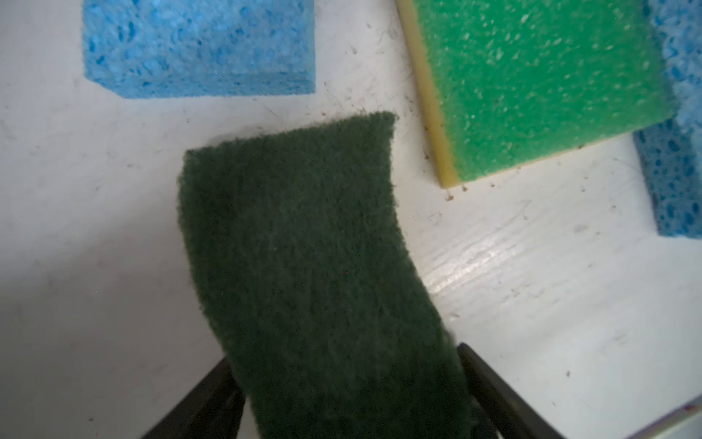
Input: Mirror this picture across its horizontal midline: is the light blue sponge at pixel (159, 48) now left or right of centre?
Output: left
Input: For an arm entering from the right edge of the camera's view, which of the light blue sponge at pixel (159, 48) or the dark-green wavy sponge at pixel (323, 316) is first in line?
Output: the dark-green wavy sponge
